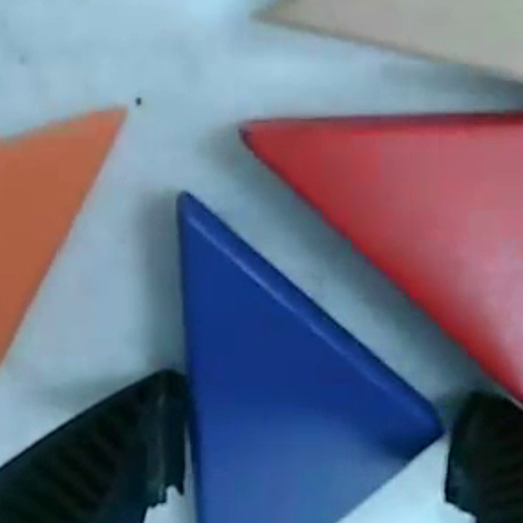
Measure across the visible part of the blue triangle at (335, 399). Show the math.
Real span ≈ 2.9 cm
Edge pixels: (197, 408), (420, 395)
Apparent span = √((420 − 197)² + (408 − 395)²) = 223 px
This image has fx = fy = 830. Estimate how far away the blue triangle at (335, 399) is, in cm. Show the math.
Depth = focal length × real span ÷ apparent span = 830 × 2.9 ÷ 223 = 10.8 cm
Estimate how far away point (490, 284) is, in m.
0.096
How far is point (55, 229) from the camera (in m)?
0.098
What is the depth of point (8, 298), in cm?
10.2
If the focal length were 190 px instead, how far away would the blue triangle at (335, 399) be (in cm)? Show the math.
Depth = focal length × real span ÷ apparent span = 190 × 2.9 ÷ 223 = 2.5 cm
